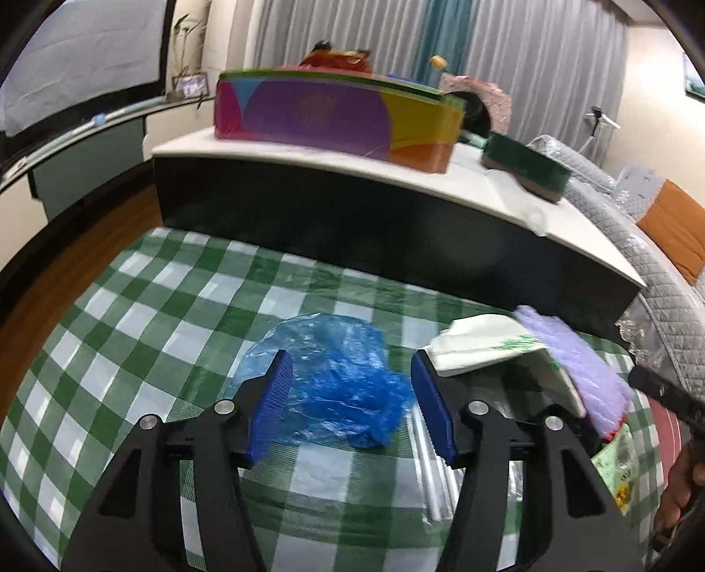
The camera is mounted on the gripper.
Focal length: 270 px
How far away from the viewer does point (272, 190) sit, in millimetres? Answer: 213 mm
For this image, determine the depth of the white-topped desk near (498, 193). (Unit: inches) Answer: 8.7 in
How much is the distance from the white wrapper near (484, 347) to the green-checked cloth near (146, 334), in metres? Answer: 0.240 m
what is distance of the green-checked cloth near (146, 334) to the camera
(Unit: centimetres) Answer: 16.3 cm
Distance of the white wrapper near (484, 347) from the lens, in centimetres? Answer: 14.7 cm
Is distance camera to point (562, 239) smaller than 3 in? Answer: nope
